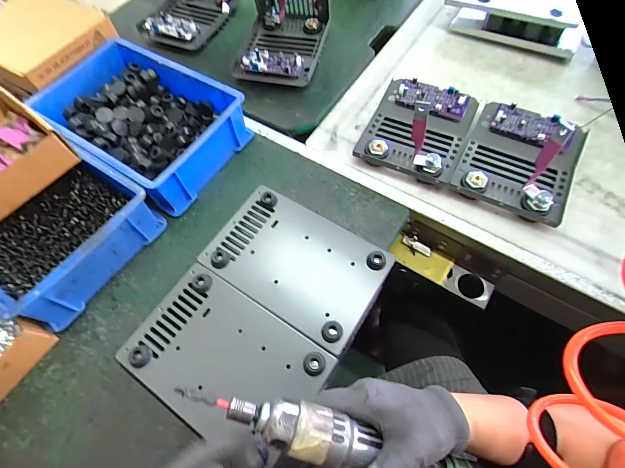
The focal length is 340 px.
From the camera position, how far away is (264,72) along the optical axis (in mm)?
626

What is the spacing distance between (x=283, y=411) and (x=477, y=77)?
0.657 metres

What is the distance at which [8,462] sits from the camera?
1.252ft

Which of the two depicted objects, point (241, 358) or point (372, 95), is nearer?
point (241, 358)

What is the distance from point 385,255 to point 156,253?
322mm

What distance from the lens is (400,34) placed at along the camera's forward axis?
0.711 meters

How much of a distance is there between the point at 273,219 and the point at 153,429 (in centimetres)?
29.4

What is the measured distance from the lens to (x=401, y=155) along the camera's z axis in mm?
542

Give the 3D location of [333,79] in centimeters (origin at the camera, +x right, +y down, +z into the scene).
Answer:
(3.9, -29.2, 64.1)

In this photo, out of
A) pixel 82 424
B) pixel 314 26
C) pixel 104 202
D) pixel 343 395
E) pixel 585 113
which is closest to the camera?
pixel 343 395

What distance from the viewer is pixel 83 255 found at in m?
0.401

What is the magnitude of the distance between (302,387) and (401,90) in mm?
489

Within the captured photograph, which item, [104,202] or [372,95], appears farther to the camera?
[372,95]

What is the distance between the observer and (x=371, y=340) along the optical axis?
40.75 inches

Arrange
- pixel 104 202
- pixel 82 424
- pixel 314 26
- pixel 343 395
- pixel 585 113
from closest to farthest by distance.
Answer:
pixel 343 395, pixel 82 424, pixel 104 202, pixel 585 113, pixel 314 26

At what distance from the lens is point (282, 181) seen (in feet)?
1.765

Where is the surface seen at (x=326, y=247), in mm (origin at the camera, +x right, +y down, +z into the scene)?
(20, 18, 465)

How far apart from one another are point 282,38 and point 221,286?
54.3 cm

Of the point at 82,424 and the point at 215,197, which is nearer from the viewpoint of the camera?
the point at 82,424

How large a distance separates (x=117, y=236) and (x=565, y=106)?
0.747m

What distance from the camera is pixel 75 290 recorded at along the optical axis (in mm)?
426

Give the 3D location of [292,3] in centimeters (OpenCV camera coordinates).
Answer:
(-4.0, -46.6, 68.4)

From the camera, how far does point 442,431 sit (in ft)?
0.915
